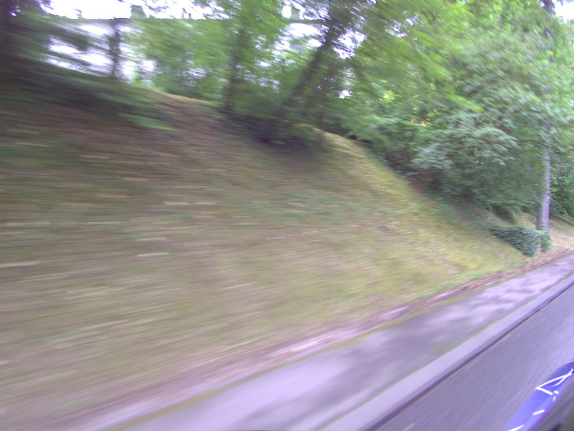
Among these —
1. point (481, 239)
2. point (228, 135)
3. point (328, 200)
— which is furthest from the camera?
point (481, 239)

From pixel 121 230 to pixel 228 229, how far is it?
1546mm

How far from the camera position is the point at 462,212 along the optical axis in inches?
490

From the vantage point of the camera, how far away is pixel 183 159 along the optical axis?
6.41 metres

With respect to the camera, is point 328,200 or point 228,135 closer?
point 328,200

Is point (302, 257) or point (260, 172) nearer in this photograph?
point (302, 257)

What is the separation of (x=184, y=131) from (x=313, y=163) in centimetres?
356

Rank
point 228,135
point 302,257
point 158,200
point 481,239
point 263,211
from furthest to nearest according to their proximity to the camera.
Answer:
point 481,239
point 228,135
point 263,211
point 302,257
point 158,200

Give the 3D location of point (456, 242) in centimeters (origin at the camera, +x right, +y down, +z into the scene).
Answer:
(439, 67, 960)

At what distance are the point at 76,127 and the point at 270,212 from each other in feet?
11.4

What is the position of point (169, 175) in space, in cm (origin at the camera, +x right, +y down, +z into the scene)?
(-191, -62, 567)

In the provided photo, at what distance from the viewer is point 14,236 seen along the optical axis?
3439mm

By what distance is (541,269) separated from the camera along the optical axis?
9.60 metres

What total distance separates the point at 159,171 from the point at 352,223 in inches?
155

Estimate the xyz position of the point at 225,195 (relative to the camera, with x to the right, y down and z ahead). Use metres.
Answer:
(-1.04, -0.32, 5.93)

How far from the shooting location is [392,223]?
8.42 m

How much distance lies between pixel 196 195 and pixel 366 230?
12.1 feet

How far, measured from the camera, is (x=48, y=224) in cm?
373

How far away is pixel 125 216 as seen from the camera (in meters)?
4.39

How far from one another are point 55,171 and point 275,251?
3.17 metres

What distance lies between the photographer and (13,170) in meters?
4.13

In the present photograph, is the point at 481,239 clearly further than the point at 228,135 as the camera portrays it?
Yes

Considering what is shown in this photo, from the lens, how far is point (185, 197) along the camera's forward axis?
211 inches
